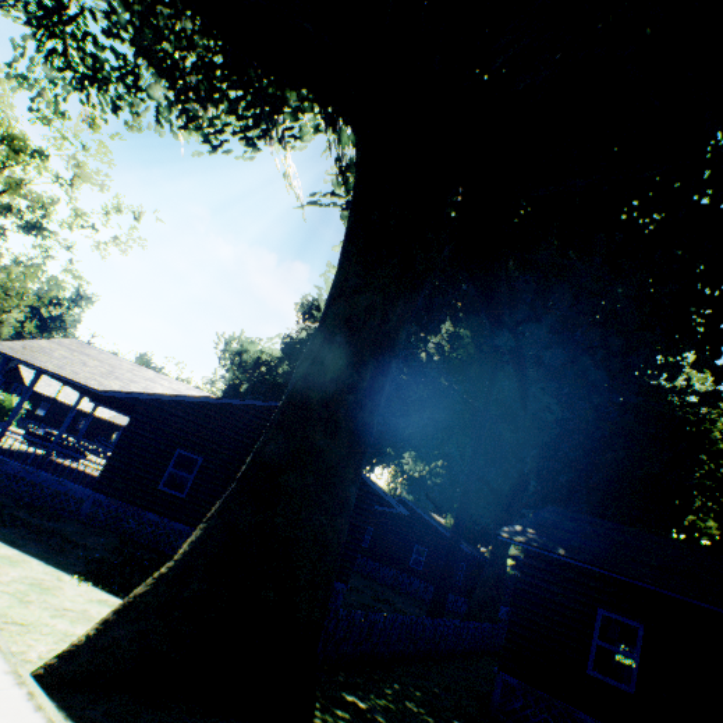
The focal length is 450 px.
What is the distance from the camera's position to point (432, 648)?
1567 cm

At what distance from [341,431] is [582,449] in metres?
19.6

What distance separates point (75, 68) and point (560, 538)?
28.9m

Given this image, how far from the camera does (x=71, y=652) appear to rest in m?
5.90

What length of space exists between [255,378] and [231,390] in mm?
7682

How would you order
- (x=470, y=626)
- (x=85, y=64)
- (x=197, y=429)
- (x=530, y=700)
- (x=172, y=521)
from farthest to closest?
(x=85, y=64), (x=470, y=626), (x=197, y=429), (x=172, y=521), (x=530, y=700)

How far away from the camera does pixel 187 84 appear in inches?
978

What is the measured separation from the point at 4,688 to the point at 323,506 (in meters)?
4.87

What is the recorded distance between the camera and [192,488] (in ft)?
54.8

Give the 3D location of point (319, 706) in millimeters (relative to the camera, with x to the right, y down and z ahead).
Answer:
(-778, 6518, 8117)

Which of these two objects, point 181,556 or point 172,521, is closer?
point 181,556

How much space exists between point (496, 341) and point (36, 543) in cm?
1601

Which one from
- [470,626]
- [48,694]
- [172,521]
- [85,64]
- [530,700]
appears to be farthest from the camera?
[85,64]

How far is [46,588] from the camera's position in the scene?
8695 mm

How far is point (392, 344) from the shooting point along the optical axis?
391 inches

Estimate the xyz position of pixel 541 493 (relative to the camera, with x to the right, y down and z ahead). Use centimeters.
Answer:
(1096, 812, 2696)

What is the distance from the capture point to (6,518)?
12409mm

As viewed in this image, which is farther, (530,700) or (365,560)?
(365,560)

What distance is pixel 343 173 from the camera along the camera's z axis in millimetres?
20150

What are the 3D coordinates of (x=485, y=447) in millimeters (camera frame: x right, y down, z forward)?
(6428, 4521, 22966)

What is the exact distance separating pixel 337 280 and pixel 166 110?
15.7 meters

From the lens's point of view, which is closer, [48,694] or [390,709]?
[48,694]

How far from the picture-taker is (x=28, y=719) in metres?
4.75
